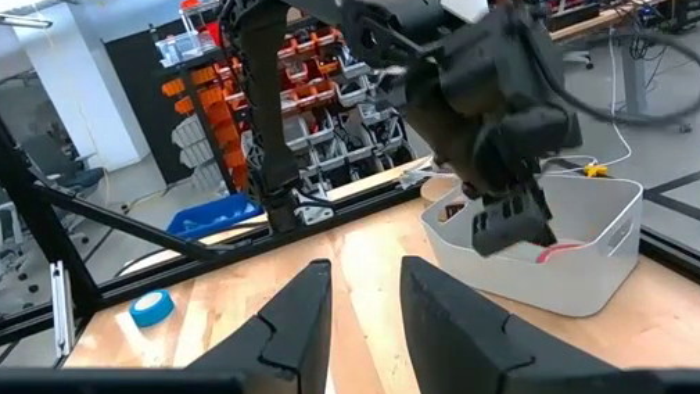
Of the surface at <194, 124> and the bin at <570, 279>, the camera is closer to the bin at <570, 279>.
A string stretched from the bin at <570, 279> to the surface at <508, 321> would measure 38.5 centimeters.
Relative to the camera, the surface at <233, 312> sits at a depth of 61.3 centimeters.
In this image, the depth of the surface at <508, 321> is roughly 7.3 centimeters.
